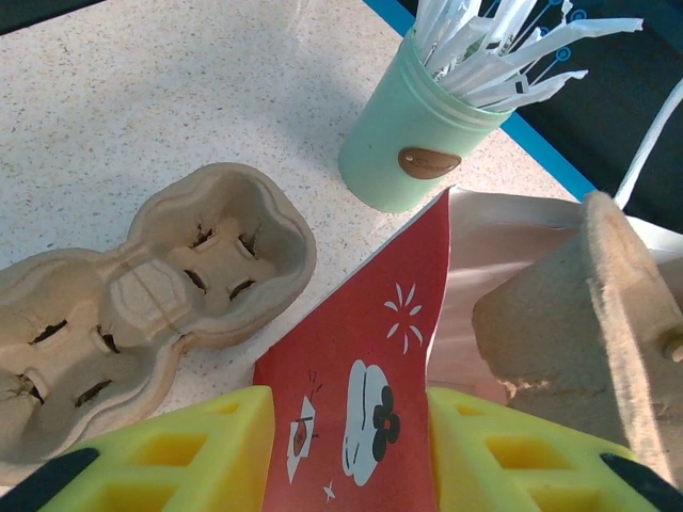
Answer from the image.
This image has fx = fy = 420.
Question: What's the approach distance from the fingertips to the green cup?
Answer: 28.0 centimetres

Question: Quick one: lateral offset from the jaws to the green cup?
Answer: 5.2 centimetres to the right

